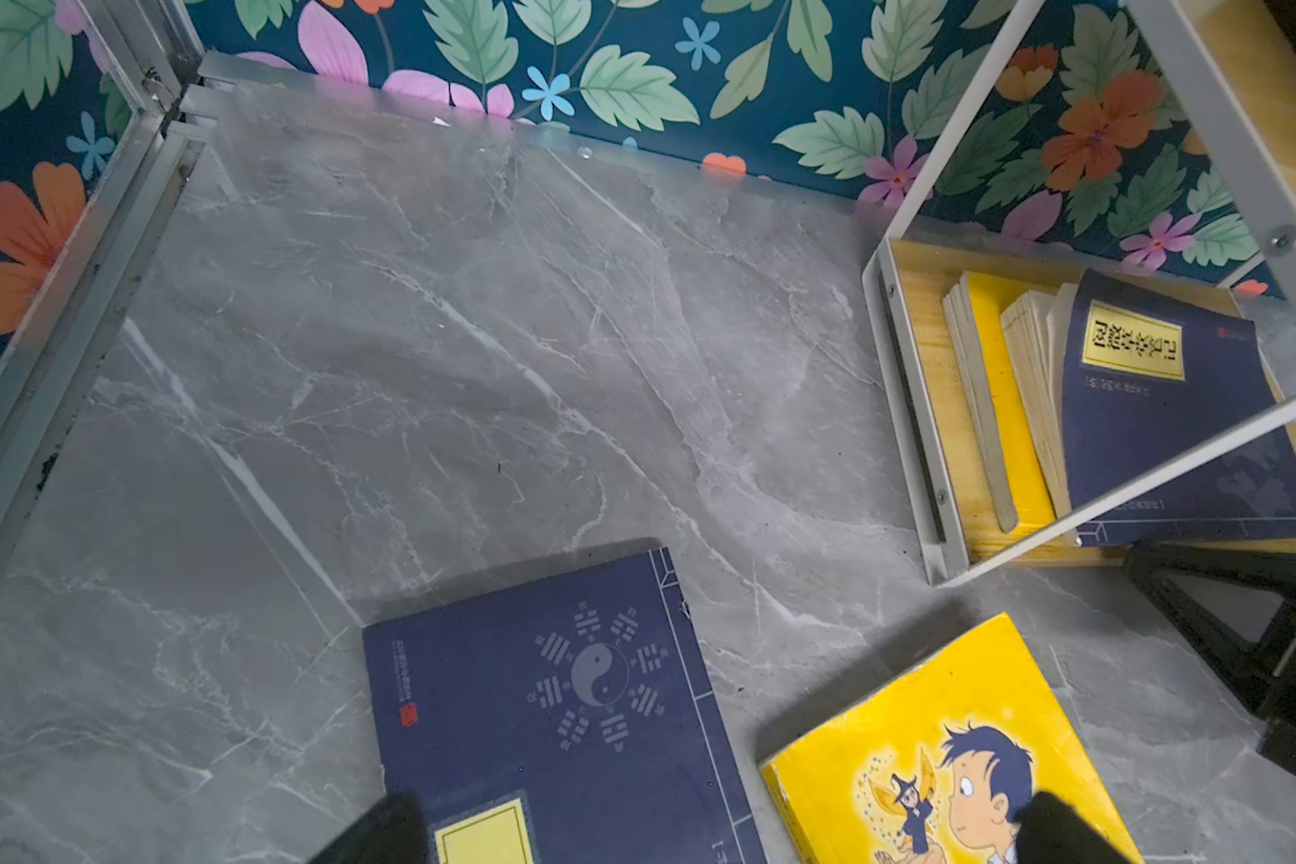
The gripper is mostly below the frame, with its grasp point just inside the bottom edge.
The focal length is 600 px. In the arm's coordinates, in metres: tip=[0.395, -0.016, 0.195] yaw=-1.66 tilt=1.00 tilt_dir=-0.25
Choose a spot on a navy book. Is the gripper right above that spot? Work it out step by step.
Navy book: pixel (585, 781)
Where the gripper would land: (611, 842)
Offset right in the image ≈ -0.012 m
Offset up in the image ≈ 0.020 m
Image right, in the arm's axes = (cos(yaw), sin(yaw)) = (cos(-1.66), sin(-1.66)) = (-0.089, -0.996)
Image up, in the arm's axes = (-sin(yaw), cos(yaw)) = (0.996, -0.089)
Move = offset right × image right + offset up × image up = -0.012 × (-0.089, -0.996) + 0.020 × (0.996, -0.089) = (0.021, 0.010) m
Goal = tip + move = (0.395, -0.016) + (0.021, 0.010) = (0.416, -0.006) m
Distance to move = √(0.021² + 0.010²) = 0.023 m
Lined up (within 0.02 m)? 0.023 ≥ 0.02, so no
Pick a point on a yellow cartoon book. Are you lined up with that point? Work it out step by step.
Yellow cartoon book: pixel (942, 826)
Where the gripper would land: (611, 842)
Offset right in the image ≈ 0.146 m
Offset up in the image ≈ 0.005 m
Image right, in the arm's axes = (cos(yaw), sin(yaw)) = (cos(-1.66), sin(-1.66)) = (-0.089, -0.996)
Image up, in the arm's axes = (-sin(yaw), cos(yaw)) = (0.996, -0.089)
Move = offset right × image right + offset up × image up = 0.146 × (-0.089, -0.996) + 0.005 × (0.996, -0.089) = (-0.008, -0.146) m
Goal = tip + move = (0.395, -0.016) + (-0.008, -0.146) = (0.387, -0.162) m
Distance to move = √((-0.008)² + (-0.146)²) = 0.146 m
Lined up (within 0.02 m)? 0.146 ≥ 0.02, so no
